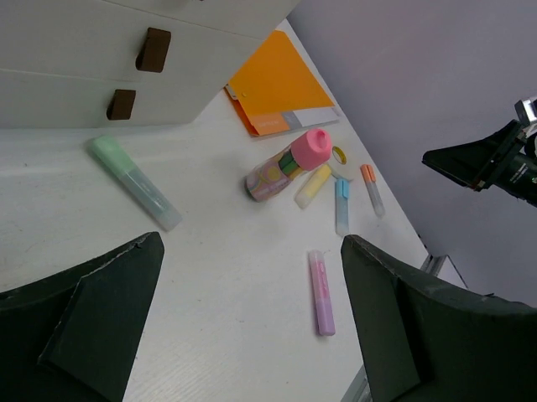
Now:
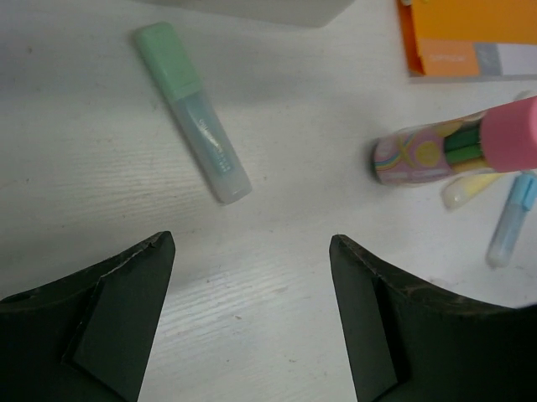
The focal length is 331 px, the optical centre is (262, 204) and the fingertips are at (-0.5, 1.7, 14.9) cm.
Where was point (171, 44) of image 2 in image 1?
[113, 145]
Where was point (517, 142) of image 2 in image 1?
[307, 152]
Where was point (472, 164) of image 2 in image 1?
[296, 171]
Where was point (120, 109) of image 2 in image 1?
[88, 188]
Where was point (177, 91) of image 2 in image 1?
[123, 170]
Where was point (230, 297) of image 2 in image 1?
[190, 289]
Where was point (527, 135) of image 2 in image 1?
[309, 147]
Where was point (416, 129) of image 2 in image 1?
[263, 163]
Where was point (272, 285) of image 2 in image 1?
[213, 276]
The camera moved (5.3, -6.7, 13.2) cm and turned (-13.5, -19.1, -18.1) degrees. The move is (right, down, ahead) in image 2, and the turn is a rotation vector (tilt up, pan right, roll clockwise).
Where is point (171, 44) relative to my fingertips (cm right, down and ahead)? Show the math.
Match in image 1: (113, 145)
Lens distortion: small
Corrected for the turn = (113, 145) rotated by (13.5, 19.1, 18.1) degrees = (261, 41)
Disparity in x = 261 - 171 = 90 px
Pixels from centre = 261 - 262 = -1 px
Depth = (focal length · move right - pixels from centre · move ahead) / disparity = (331 · 5.3 - (-1) · 13.2) / 90 = (1754.3 - (-13.2)) / 90 = 1767.5 / 90 = 19.6 cm
Right of the camera = (x - centre x) · depth / focal length = (171 - 262) · 19.6 / 331 = -5.4 cm
Down from the camera = (y - centre y) · depth / focal length = (44 - 204) · 19.6 / 331 = -9.5 cm
Offset = (right, down, depth) - fingertips = (-5.4, -9.5, 19.6) - (-0.5, 1.7, 14.9) = (-4.9, -11.2, 4.7) cm
Is that point where the fingertips would close? no
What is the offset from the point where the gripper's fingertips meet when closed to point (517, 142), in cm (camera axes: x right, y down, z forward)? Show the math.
Match in image 1: (307, 152)
Lens distortion: small
Corrected for the turn = (307, 152) rotated by (13.5, 19.1, 18.1) degrees = (467, 96)
Disparity in x = 467 - 517 = -50 px
Pixels from centre = 467 - 262 = 205 px
Depth = (focal length · move right - pixels from centre · move ahead) / disparity = (331 · 5.3 - 205 · 13.2) / (-50) = (1754.3 - 2706) / (-50) = -951.7 / (-50) = 19.0 cm
Right of the camera ≈ 14.8 cm
Down from the camera ≈ -3.6 cm
Offset = (right, down, depth) - fingertips = (14.8, -3.6, 19.0) - (-0.5, 1.7, 14.9) = (15.3, -5.3, 4.1) cm
Is that point where the fingertips would close? no
